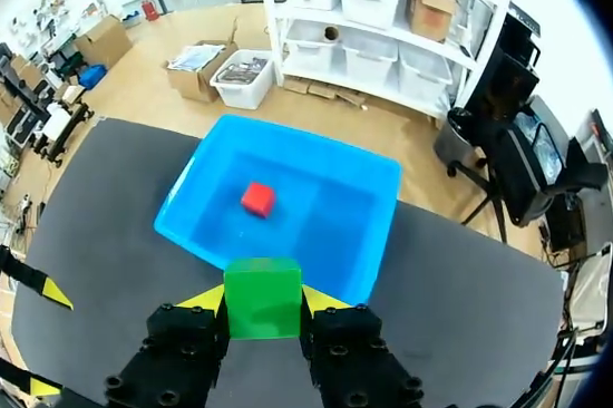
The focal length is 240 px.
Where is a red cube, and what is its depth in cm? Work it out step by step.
Position in the image: (259, 200)
Edge pixels: (244, 193), (273, 204)
Apparent size = √((273 - 244)² + (204 - 193)²) = 31 px
Real size ≈ 3.6 cm
Distance from the camera = focal length × real size / apparent size = 240 × 3.6 / 31 = 27.9 cm
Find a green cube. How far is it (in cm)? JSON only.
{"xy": [263, 297], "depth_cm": 9.6}
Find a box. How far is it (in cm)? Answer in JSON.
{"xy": [188, 223], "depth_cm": 28.3}
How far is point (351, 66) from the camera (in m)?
1.070
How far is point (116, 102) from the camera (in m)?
1.584
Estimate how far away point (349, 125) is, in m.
1.231
